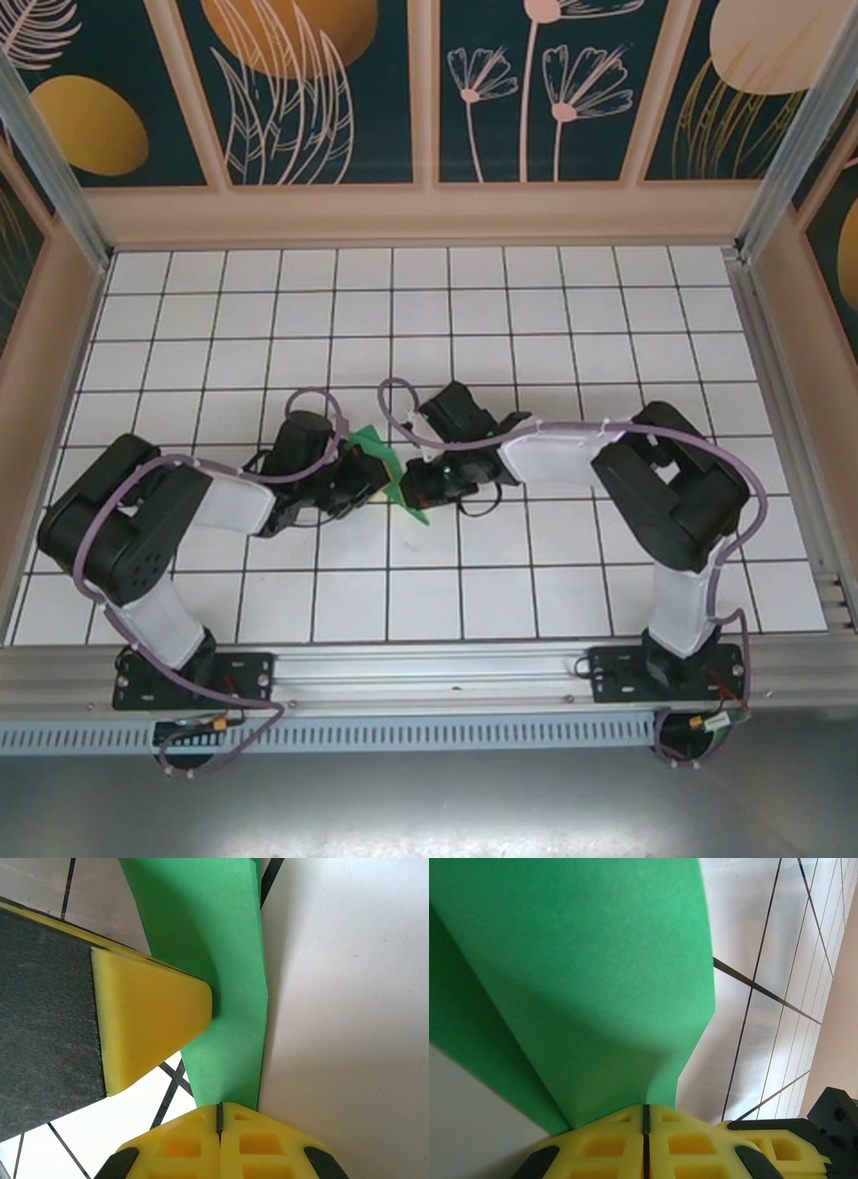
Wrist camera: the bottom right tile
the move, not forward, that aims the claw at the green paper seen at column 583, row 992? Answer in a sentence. That's 1.5 cm to the left and 5.0 cm up.
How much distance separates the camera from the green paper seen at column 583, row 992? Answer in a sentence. The camera is 6.3 cm from the green paper seen at column 583, row 992.
